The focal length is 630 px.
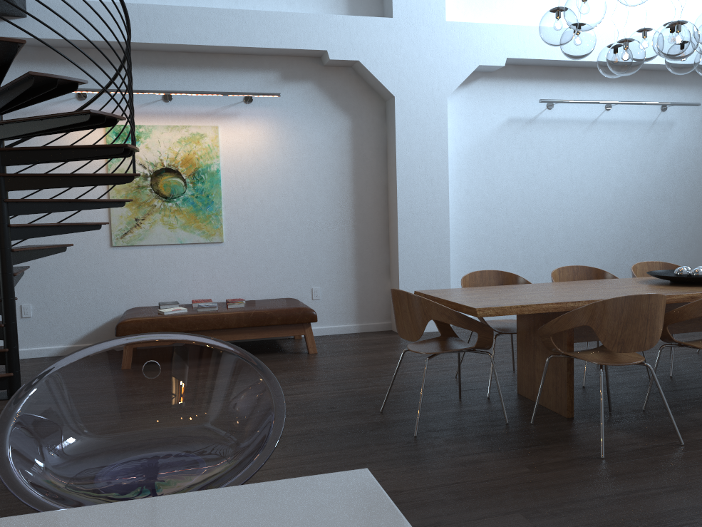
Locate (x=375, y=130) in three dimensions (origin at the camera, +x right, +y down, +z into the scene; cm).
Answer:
(27, -146, 696)

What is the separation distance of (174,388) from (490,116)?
6538 mm

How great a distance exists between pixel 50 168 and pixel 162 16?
5.97ft

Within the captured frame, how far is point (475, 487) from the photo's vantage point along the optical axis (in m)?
2.94

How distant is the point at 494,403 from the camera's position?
13.9ft

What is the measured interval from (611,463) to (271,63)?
16.8ft

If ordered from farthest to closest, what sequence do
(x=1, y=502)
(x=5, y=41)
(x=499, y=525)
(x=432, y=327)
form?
(x=432, y=327), (x=5, y=41), (x=1, y=502), (x=499, y=525)

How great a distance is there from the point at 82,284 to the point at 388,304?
3.22m

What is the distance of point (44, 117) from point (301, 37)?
9.41ft

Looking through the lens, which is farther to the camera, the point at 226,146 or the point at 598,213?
the point at 598,213

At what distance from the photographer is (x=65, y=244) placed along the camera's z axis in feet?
18.6

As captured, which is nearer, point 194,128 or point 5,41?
point 5,41

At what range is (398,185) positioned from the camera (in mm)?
6755

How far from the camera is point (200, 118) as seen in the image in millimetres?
6479

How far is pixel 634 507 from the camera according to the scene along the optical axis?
2691mm

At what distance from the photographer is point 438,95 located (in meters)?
6.82

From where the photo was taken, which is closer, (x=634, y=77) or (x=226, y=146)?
(x=226, y=146)

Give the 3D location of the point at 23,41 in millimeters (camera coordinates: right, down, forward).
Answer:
(-2012, -1364, 3889)

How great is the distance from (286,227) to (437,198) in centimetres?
167

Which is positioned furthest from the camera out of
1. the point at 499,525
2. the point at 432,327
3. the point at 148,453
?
the point at 432,327

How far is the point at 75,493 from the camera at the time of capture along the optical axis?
111 cm

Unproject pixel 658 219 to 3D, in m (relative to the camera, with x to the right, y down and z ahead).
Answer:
(3.90, -0.55, 8.00)

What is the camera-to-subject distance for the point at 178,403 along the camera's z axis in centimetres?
141
